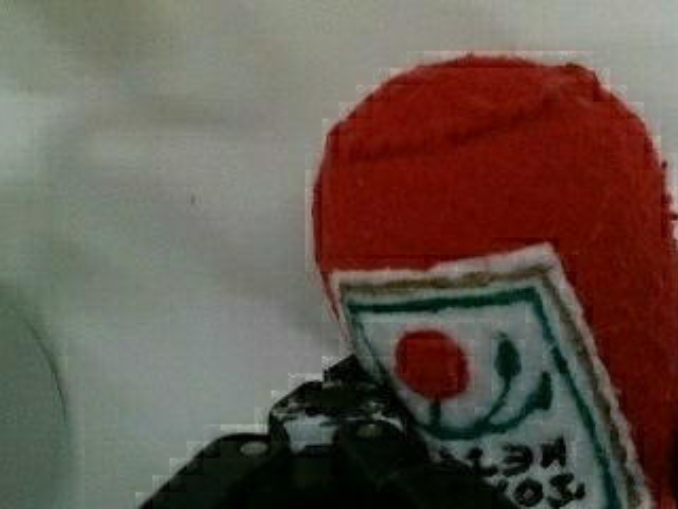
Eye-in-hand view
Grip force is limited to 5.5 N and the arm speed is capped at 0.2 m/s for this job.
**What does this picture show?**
A black gripper is next to a soft red fabric item with a stitched label, against a pale background.

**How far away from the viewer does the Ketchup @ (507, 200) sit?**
About 10.5 centimetres

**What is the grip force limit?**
5.5 N

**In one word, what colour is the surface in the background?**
White

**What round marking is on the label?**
A red circle with a green stem

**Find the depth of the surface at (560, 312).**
About 10.7 centimetres

